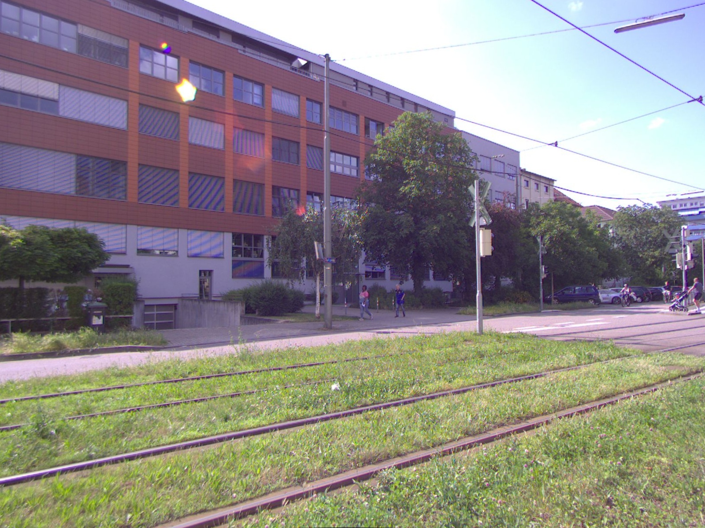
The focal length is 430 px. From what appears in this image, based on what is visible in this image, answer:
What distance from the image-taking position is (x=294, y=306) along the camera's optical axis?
85.5ft

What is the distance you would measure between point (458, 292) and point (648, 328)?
22604mm

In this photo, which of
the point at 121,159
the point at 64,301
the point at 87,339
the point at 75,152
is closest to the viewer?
the point at 87,339

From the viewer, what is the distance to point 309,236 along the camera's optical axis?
2030cm

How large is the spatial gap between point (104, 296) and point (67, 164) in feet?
57.1

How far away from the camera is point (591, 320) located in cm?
1623

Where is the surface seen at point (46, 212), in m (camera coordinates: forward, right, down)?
(27.10, -19.26, -3.12)

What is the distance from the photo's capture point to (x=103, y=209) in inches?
1147

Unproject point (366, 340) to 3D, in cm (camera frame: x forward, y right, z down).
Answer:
(1060, 34, 181)

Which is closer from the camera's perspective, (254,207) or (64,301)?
(64,301)

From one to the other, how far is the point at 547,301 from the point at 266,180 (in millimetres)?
24697

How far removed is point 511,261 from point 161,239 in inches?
1087

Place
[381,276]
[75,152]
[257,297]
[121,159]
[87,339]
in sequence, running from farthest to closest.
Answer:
[381,276]
[121,159]
[75,152]
[257,297]
[87,339]

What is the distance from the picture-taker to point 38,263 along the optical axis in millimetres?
13854

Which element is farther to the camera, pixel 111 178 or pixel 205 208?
pixel 205 208

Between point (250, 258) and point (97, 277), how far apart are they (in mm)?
11221

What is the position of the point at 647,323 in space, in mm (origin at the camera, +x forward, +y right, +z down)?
(14903, 10064, 1955)

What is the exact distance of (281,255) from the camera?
64.4ft

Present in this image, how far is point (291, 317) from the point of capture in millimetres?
19634

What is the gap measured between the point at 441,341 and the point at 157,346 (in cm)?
783

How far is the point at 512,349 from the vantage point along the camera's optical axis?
9.16m

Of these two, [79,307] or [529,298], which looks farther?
[529,298]

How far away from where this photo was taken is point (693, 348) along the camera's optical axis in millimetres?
9222
